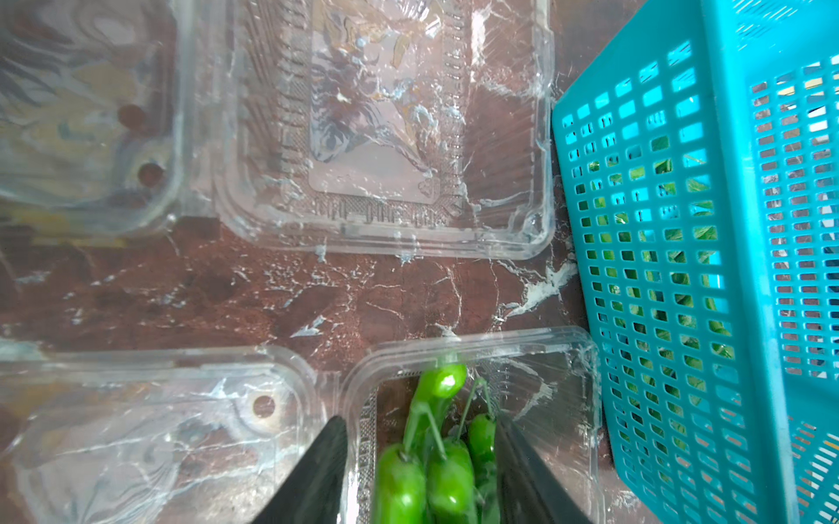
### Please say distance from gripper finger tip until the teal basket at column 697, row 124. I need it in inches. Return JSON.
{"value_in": 6.5}

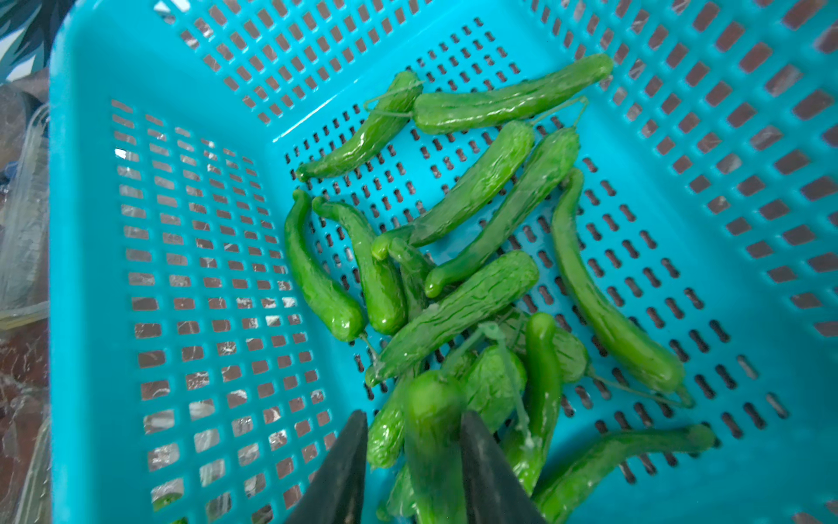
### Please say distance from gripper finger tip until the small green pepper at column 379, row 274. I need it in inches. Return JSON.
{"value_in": 3.7}

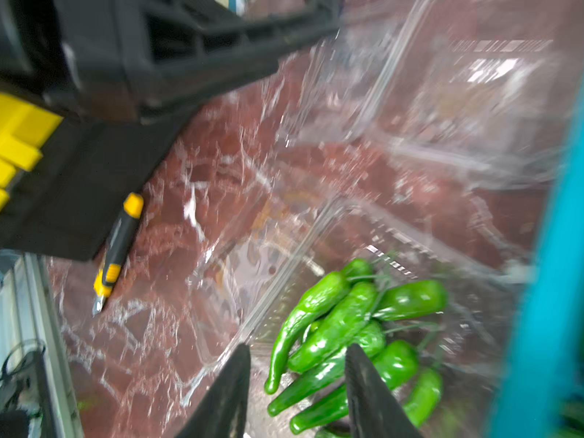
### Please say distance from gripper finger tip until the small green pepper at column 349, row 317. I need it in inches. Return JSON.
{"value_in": 3.7}

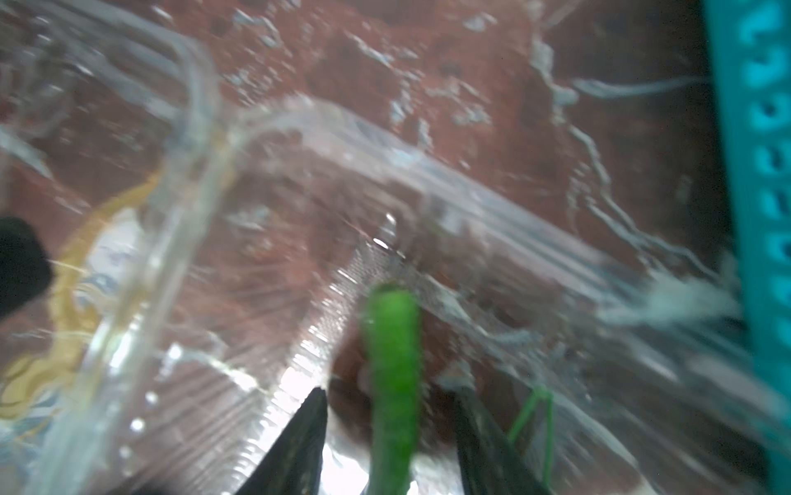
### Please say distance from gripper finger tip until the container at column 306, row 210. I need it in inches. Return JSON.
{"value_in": 2.7}

